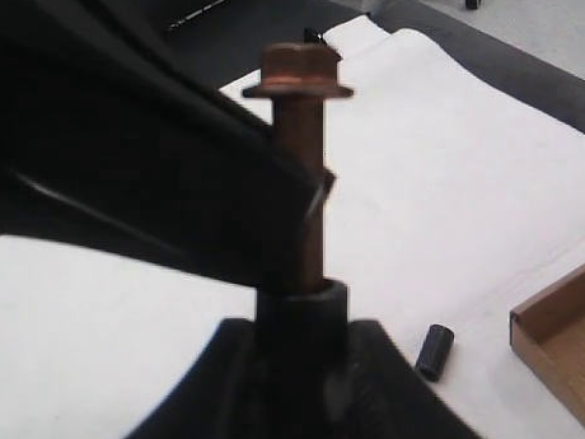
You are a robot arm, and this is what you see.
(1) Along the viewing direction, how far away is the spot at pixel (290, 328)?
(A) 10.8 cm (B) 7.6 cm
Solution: (A)
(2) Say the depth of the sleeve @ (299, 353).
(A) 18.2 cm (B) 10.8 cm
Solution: (B)
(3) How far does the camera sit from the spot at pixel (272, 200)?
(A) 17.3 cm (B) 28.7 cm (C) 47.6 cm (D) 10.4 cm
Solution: (D)
